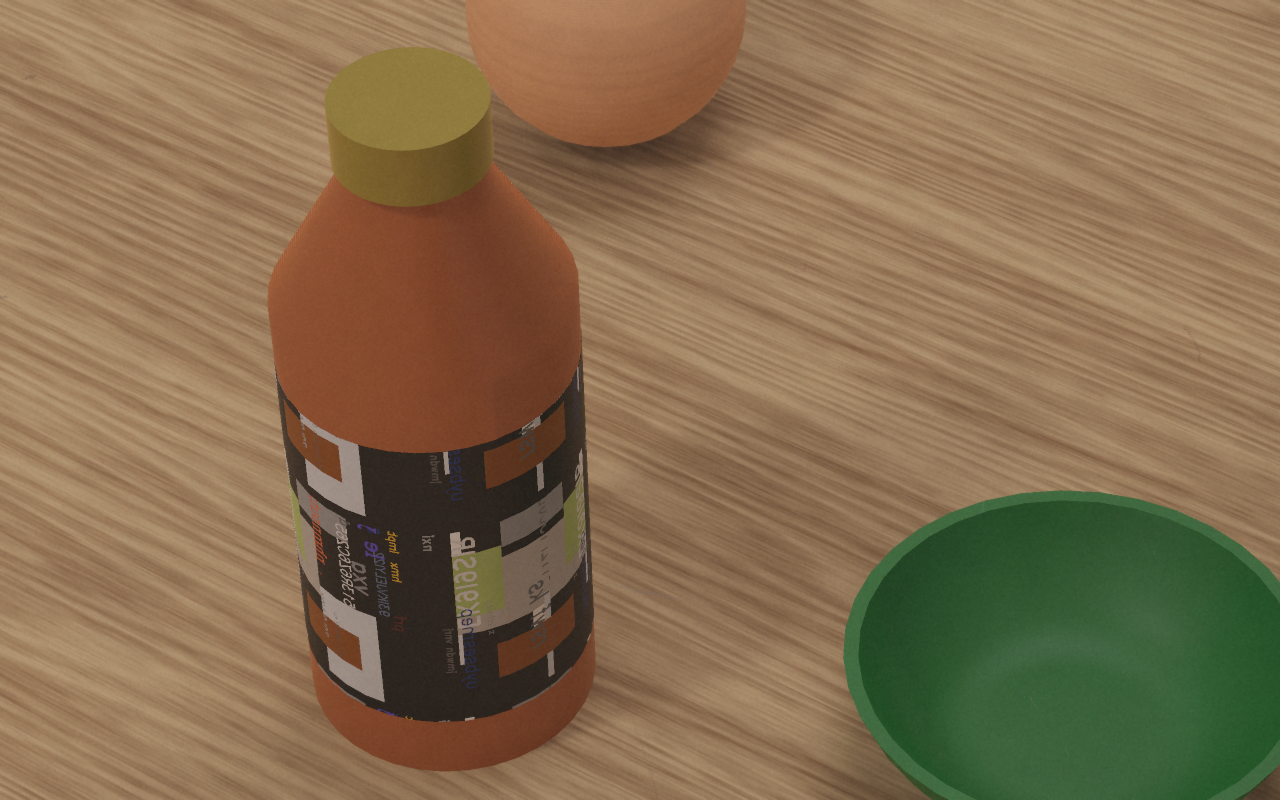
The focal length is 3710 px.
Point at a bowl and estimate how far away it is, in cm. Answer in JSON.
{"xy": [1070, 654], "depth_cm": 76.4}
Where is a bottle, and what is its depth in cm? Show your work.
Location: (434, 429)
Edge pixels: (281, 417), (584, 400)
Size in pixels = sqrt((584 - 281)**2 + (417 - 400)**2) = 303 px
True size ~ 5.8 cm
Depth = focal length * true size / size in pixels = 3710 * 5.8 / 303 = 71.0 cm
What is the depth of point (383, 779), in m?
0.749
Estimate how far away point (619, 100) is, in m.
0.858
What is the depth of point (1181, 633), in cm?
76.0
